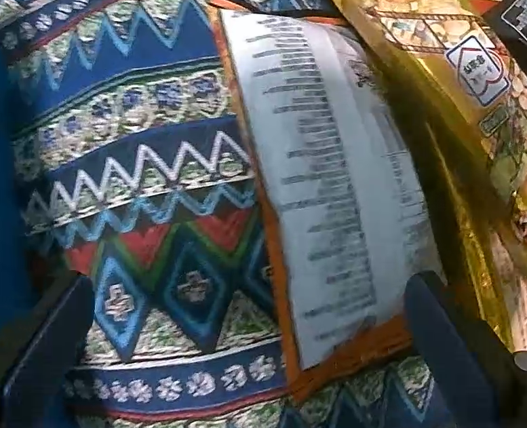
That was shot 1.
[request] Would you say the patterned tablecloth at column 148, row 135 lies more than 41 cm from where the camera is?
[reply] no
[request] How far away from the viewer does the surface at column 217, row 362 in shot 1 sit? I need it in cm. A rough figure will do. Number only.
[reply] 17
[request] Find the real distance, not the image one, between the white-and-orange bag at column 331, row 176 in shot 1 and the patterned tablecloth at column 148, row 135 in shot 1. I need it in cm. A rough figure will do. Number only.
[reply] 9
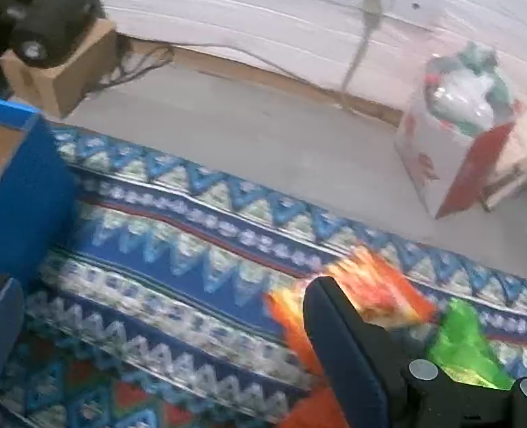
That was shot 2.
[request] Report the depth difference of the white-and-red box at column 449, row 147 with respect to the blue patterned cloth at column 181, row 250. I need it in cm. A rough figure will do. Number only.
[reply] 32
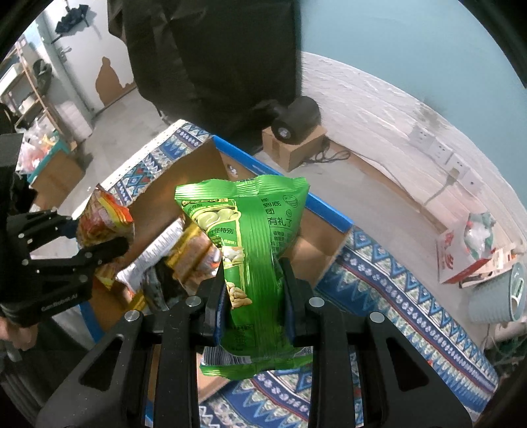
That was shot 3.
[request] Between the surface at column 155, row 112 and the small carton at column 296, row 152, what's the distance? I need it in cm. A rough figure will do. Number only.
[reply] 114
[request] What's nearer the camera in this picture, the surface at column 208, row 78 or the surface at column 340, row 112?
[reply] surface at column 208, row 78
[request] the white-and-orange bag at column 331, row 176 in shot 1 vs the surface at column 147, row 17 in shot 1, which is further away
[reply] surface at column 147, row 17 in shot 1
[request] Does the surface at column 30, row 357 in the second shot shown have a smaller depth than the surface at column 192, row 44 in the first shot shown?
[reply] no
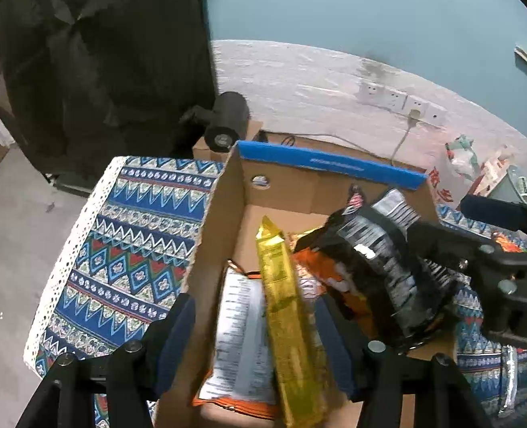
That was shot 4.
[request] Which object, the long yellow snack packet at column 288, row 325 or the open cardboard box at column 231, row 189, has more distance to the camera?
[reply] open cardboard box
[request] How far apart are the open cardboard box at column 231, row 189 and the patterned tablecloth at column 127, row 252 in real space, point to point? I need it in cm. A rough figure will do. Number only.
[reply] 18
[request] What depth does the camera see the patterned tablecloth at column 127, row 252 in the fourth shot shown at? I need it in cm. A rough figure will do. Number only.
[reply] 30
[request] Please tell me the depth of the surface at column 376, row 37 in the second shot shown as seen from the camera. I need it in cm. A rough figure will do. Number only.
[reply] 76
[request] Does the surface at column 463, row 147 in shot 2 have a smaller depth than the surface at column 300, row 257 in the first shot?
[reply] no
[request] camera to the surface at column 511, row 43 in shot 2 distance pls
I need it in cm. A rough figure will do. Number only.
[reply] 66
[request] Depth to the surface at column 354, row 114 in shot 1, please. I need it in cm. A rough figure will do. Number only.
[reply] 14
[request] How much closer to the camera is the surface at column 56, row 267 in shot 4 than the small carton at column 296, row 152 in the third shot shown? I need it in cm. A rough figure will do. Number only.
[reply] 49
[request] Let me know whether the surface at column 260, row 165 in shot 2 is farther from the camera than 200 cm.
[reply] no
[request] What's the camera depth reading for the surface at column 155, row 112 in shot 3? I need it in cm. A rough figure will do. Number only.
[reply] 125
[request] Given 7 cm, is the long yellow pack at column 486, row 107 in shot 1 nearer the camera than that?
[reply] no
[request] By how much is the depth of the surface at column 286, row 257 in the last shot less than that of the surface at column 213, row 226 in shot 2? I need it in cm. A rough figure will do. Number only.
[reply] 9
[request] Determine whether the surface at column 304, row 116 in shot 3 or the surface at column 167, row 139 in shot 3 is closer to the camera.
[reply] surface at column 167, row 139 in shot 3
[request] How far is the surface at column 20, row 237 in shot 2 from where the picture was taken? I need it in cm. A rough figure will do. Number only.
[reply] 25
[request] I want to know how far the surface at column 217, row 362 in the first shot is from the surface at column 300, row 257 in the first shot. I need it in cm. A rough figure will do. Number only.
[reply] 7
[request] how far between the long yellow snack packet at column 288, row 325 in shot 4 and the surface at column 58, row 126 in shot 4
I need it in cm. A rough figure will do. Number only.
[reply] 61
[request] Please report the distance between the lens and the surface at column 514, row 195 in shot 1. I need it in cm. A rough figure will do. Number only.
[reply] 12
